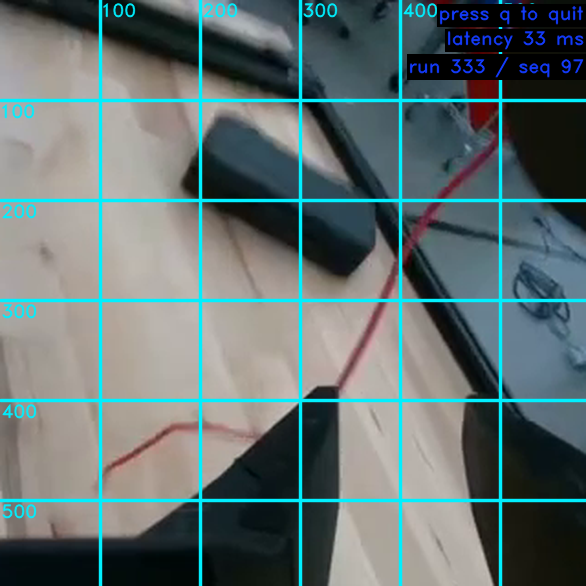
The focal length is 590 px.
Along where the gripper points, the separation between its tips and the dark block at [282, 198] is 360 millimeters.
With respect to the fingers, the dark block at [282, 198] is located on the left.
